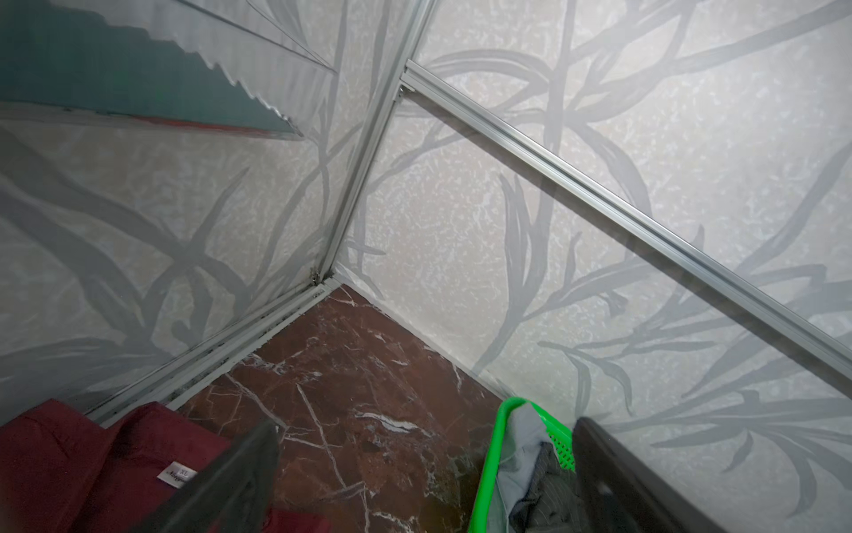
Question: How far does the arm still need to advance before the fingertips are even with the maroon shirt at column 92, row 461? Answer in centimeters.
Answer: Around 8.9 cm

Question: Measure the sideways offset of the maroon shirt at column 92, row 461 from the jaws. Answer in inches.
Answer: 10.4 in left

